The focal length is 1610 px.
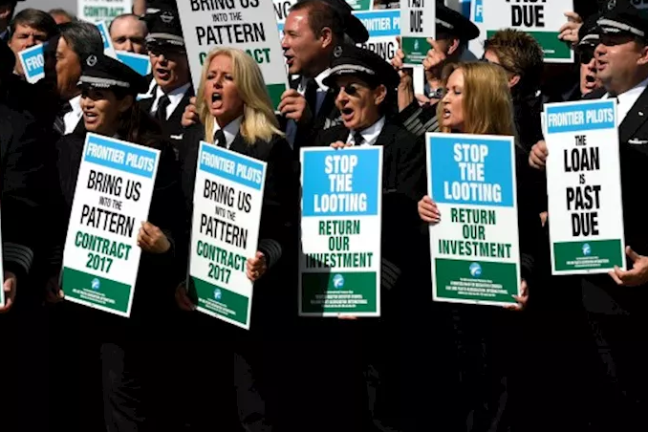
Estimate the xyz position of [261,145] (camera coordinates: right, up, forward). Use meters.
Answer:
(-0.33, 0.37, 8.46)

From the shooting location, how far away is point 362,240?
8.29 metres

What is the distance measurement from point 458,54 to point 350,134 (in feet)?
9.58

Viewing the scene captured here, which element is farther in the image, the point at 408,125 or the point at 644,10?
the point at 644,10

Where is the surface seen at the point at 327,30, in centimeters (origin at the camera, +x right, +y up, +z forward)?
(2, 113, 979)

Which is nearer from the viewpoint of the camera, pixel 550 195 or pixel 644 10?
pixel 550 195

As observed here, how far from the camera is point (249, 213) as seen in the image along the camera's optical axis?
26.9 ft

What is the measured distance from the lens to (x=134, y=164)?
8277mm

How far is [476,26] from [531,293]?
11.9 feet

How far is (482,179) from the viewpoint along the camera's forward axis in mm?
8197

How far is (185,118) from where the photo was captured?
31.1 ft

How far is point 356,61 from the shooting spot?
8423 millimetres

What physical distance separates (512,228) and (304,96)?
6.45ft

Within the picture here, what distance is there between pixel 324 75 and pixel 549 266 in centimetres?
181

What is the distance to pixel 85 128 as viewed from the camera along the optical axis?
905 centimetres

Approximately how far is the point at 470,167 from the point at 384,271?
0.75 m

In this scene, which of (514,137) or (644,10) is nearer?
(514,137)

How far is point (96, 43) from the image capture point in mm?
10502

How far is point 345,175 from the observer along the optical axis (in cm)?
829

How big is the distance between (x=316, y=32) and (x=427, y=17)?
1.46 meters

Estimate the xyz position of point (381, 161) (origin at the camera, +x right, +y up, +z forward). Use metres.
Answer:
(0.30, 0.28, 8.26)
